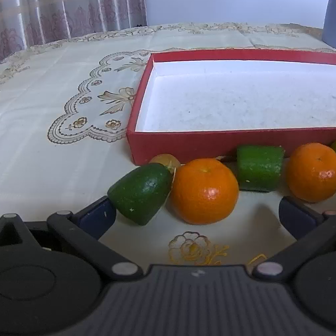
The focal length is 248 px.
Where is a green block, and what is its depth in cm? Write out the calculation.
Location: (259, 167)
Opposite edges: (257, 191), (260, 146)
Size in pixels = √((260 − 257)² + (191 − 146)²) = 45 px
Physical size ≈ 3.2 cm
Distance from the camera = focal length × physical size ÷ size in pixels = 248 × 3.2 ÷ 45 = 17.6 cm
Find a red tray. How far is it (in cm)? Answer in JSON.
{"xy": [271, 140], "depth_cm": 18.3}
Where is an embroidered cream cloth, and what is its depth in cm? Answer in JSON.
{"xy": [22, 113], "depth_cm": 27.9}
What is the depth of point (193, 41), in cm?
47.8
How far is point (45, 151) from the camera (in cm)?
21.4
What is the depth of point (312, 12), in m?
0.952
